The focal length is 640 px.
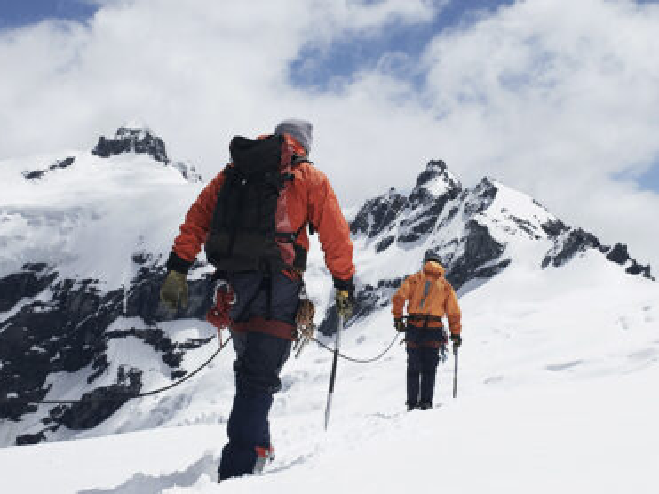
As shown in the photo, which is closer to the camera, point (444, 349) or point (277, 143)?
point (277, 143)

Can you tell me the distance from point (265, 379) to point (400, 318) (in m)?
5.68

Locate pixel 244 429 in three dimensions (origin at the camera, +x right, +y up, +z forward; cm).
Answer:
(-60, -129, 454)

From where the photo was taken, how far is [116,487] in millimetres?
5231

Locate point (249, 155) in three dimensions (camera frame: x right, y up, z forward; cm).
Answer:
(-58, 67, 466)

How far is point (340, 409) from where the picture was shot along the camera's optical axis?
119ft

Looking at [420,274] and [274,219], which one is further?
[420,274]

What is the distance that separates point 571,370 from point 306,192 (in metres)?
15.2

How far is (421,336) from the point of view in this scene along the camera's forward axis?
9759 mm

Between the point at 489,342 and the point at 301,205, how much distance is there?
46330mm

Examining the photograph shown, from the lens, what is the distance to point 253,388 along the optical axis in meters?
4.63

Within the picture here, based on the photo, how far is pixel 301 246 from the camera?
4.87m

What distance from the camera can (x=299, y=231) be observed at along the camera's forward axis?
4.85 meters

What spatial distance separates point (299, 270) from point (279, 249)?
275 mm

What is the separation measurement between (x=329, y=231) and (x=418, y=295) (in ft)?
17.2

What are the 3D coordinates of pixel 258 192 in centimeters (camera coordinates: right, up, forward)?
(-52, 40, 466)

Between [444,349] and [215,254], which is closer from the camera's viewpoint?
[215,254]

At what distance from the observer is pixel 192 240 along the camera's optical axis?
5.07 metres

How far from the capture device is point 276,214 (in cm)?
468

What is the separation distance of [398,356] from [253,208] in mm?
51999

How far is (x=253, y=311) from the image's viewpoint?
4.70 m
